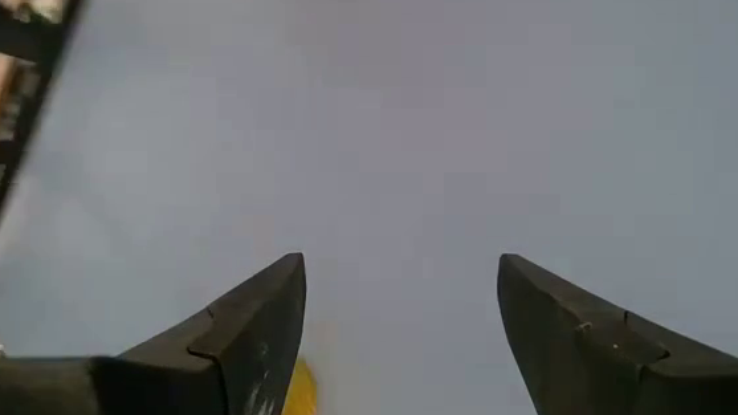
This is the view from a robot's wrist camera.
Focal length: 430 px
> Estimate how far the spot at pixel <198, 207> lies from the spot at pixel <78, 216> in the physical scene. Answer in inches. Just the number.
7.5
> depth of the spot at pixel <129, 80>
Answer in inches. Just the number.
17.2
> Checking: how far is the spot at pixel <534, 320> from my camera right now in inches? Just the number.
3.4
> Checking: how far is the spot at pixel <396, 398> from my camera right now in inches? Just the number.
11.5
